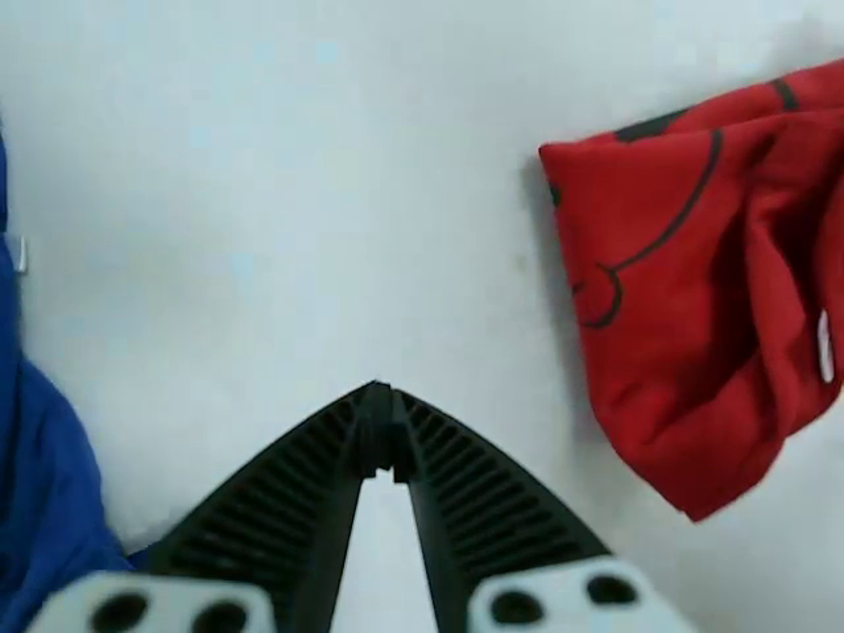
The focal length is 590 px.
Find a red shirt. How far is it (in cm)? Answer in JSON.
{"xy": [698, 303], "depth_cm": 20.6}
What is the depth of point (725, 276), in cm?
20.5
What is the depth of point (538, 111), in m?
0.20
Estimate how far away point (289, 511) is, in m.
0.09
